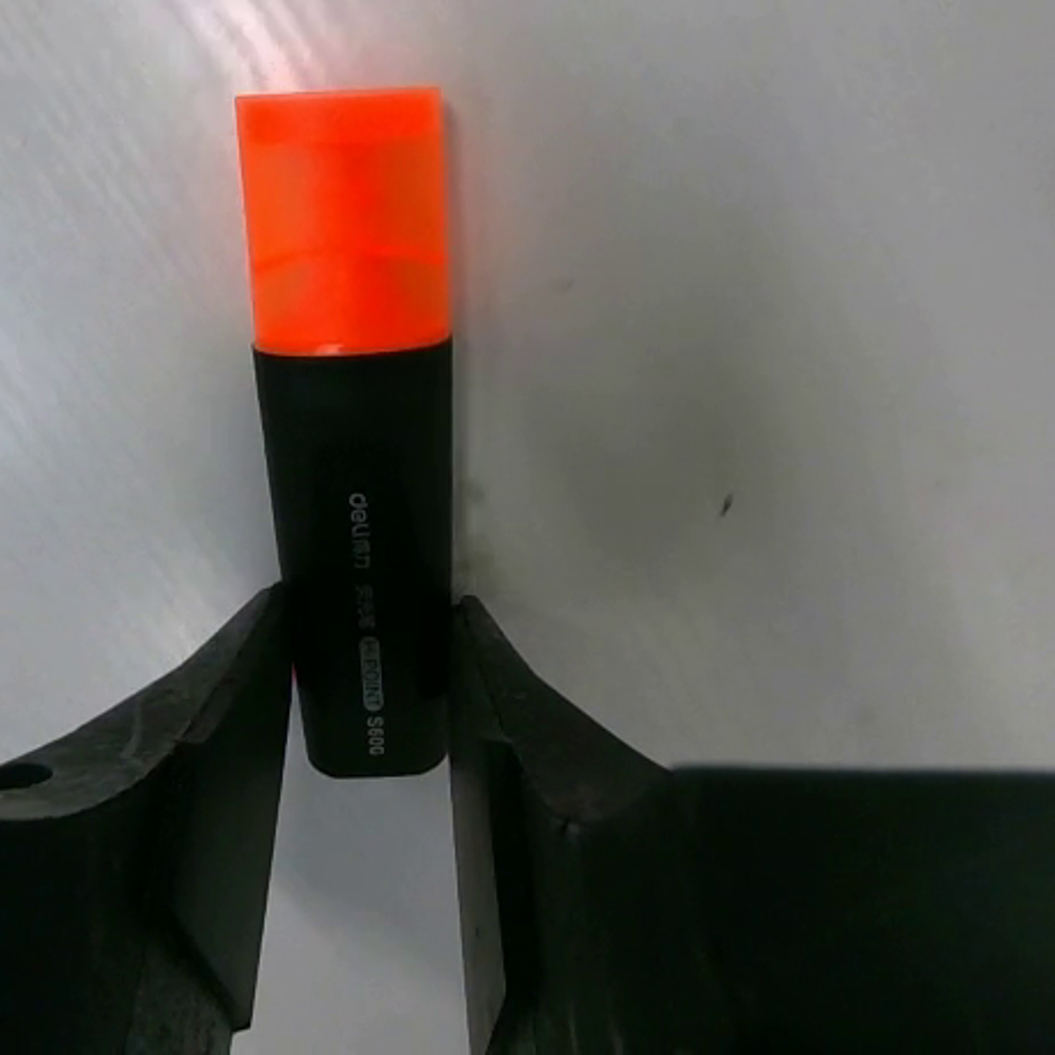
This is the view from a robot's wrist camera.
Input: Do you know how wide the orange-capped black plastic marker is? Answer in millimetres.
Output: approximately 26 mm
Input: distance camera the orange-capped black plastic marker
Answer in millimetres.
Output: approximately 106 mm
